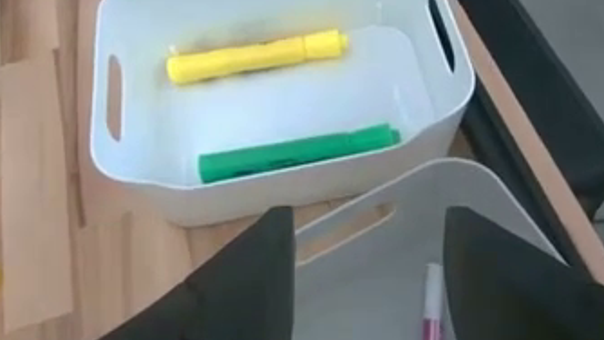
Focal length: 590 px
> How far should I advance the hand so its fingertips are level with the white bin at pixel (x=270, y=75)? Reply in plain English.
Along the tool axis, the white bin at pixel (x=270, y=75) sits beyond the tool tip by 289 millimetres.
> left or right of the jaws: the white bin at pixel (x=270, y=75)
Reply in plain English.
To reach the white bin at pixel (x=270, y=75), the hand has to go left.
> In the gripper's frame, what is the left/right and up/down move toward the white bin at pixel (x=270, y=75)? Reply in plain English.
The in-plane displacement from the gripper axis to the white bin at pixel (x=270, y=75) amounts to 44 millimetres left and 48 millimetres down.
